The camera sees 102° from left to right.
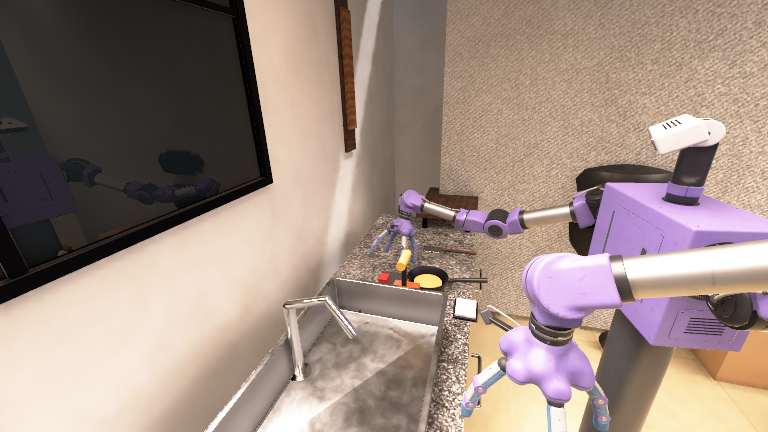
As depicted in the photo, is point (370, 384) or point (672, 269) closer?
point (672, 269)

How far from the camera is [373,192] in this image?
2795 mm

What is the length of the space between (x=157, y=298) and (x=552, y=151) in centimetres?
208.6

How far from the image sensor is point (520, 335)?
491 mm

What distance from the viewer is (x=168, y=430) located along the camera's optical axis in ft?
3.273

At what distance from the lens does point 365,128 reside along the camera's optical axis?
8.095 feet

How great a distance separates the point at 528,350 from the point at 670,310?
0.469 meters

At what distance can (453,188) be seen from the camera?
7.172 feet

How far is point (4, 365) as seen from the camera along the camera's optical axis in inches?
24.67

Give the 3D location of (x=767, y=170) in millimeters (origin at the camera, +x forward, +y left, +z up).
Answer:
(1661, -2047, 243)

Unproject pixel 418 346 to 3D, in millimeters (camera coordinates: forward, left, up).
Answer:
(1037, -115, -435)

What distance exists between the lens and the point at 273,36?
52.15 inches

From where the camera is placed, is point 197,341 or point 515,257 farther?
point 515,257

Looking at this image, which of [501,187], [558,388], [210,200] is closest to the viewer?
[558,388]

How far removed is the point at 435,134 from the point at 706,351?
2.669 meters

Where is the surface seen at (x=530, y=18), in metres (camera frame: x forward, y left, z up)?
(1.716, -0.808, 1.089)

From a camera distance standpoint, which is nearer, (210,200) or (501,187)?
(210,200)

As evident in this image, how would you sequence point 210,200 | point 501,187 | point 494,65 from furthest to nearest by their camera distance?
point 501,187 > point 494,65 > point 210,200

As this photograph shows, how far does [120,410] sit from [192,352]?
0.231 m

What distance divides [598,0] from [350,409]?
2.169 metres

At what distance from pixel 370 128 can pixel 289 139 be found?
3.901ft

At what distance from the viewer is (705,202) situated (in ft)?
2.456

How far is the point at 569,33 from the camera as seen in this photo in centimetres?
169.1
